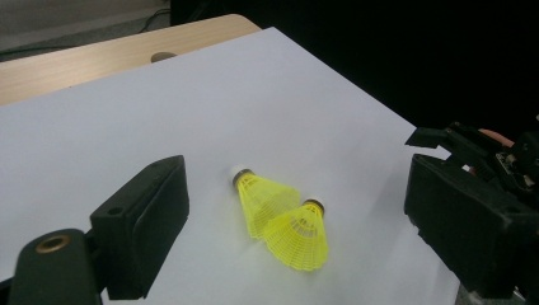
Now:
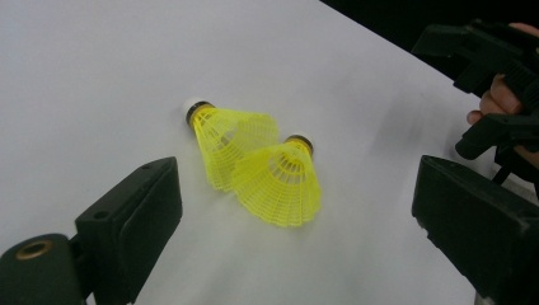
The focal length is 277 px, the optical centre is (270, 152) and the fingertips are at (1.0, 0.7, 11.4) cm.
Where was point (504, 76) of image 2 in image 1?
[474, 167]
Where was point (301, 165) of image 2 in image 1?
[314, 222]
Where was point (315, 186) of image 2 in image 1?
[324, 240]
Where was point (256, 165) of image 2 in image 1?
[281, 222]
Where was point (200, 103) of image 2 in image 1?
[244, 170]
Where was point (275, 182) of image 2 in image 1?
[294, 234]
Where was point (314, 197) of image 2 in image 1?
[323, 249]
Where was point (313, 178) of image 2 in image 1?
[323, 234]
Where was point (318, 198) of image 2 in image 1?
[326, 251]
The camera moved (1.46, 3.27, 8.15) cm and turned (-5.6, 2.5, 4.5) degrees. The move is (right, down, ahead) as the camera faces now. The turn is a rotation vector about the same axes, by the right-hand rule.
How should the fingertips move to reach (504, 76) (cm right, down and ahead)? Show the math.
Match in image 1: (474, 167)
Lens distortion: small
Without the rotation = (474, 167) rotated by (5.6, -2.5, -4.5) degrees = (456, 125)
Shift in y = 125 - 76 = 49 px
Pixels from centre = 125 - 152 = -27 px
Depth = (focal length * move down - pixels from centre * move ahead) / shift = (277 * 3.27 - (-27) * 8.15) / 49 = (905.79 - (-220.05)) / 49 = 1125.84 / 49 = 23.0 cm
Right of the camera ≈ 19.6 cm
Down from the camera ≈ -6.4 cm
Offset = (right, down, depth) - fingertips = (19.6, -6.4, 23.0) - (1.0, 0.7, 11.4) = (18.6, -7.1, 11.6) cm
Between the fingers? no
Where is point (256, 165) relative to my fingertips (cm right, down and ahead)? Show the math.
Match in image 1: (281, 222)
Lens distortion: small
Without the rotation = (281, 222) rotated by (5.6, -2.5, -4.5) degrees = (273, 193)
Shift in y = 193 - 165 = 28 px
Pixels from centre = 193 - 152 = 41 px
Depth = (focal length * move down - pixels from centre * move ahead) / shift = (277 * 3.27 - 41 * 8.15) / 28 = (905.79 - 334.15) / 28 = 571.64 / 28 = 20.4 cm
Right of the camera = (x - centre x) * depth / focal length = (256 - 270) * 20.4 / 277 = -1.0 cm
Down from the camera = (y - centre y) * depth / focal length = (165 - 152) * 20.4 / 277 = 1.0 cm
Offset = (right, down, depth) - fingertips = (-1.0, 1.0, 20.4) - (1.0, 0.7, 11.4) = (-2.0, 0.3, 9.0) cm
Between the fingers? no
